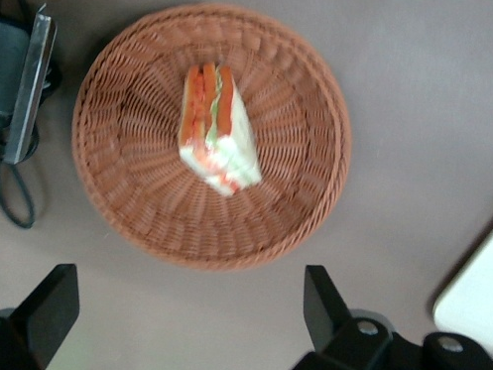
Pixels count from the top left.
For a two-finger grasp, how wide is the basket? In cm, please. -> 28.9
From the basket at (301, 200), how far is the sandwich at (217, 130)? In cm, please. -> 16.8
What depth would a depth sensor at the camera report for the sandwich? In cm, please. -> 32.0
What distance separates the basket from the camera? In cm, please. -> 43.8
